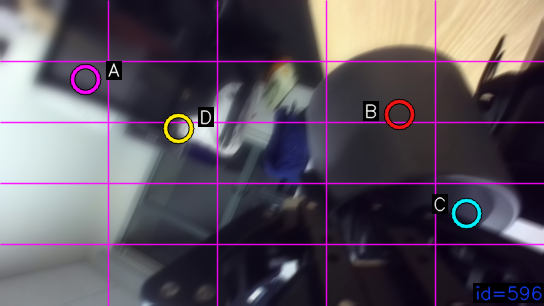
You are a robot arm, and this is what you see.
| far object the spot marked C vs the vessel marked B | The spot marked C |
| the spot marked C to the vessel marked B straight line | 0.07 m |
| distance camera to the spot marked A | 1.12 m |
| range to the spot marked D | 2.95 m |
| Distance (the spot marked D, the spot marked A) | 1.85 m |
